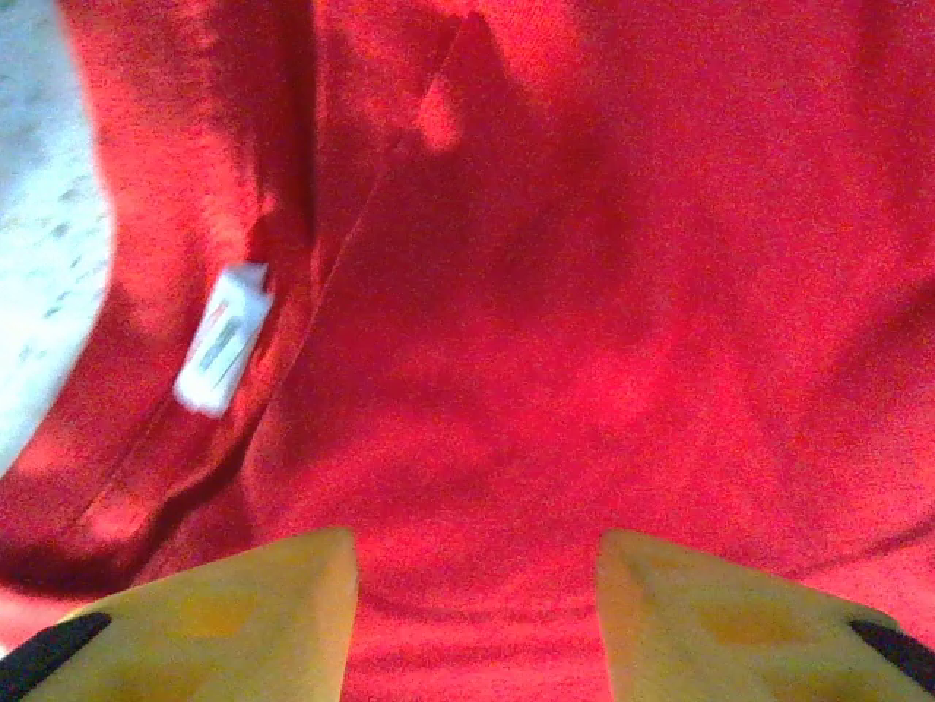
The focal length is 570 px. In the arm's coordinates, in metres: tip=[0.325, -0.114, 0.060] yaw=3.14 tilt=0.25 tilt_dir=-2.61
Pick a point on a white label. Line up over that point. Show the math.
White label: at (222, 340)
Where the gripper would land: (436, 435)
Error right in the picture: about -0.041 m
Error up in the picture: about 0.029 m
Picture right, in the arm's axes = (cos(yaw), sin(yaw)) = (cos(3.14), sin(3.14)) = (-1.000, 0.002)
Picture up, in the arm's axes = (-sin(yaw), cos(yaw)) = (-0.002, -1.000)
Move = error right * picture right + error up * picture up = -0.041 * (-1.000, 0.002) + 0.029 * (-0.002, -1.000) = (0.041, -0.029) m
Target = tip + move = (0.325, -0.114) + (0.041, -0.029) = (0.366, -0.143) m
Length of the move = sqrt(0.041^2 + (-0.029)^2) = 0.050 m
Lined up already (within 0.02 m)? 0.050 >= 0.02, so no
